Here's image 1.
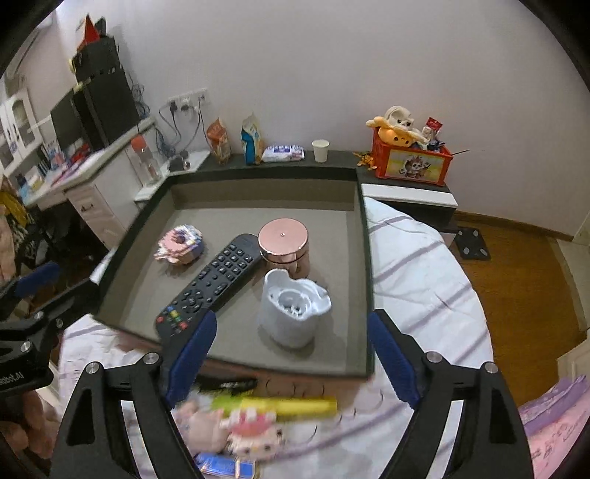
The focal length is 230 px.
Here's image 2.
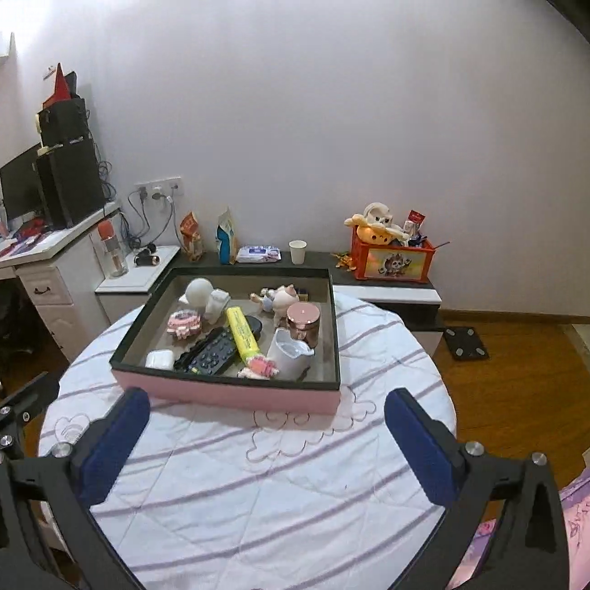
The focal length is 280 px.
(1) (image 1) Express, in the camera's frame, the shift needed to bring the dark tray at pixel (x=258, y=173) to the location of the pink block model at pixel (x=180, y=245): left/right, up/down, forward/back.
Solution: Left: 3.4 in, then down: 3.8 in, then back: 1.6 in
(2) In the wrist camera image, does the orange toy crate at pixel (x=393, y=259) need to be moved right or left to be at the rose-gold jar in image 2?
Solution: Left
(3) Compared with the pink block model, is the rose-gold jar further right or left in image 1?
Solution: Right
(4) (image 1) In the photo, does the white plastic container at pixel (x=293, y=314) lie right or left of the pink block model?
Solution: Right
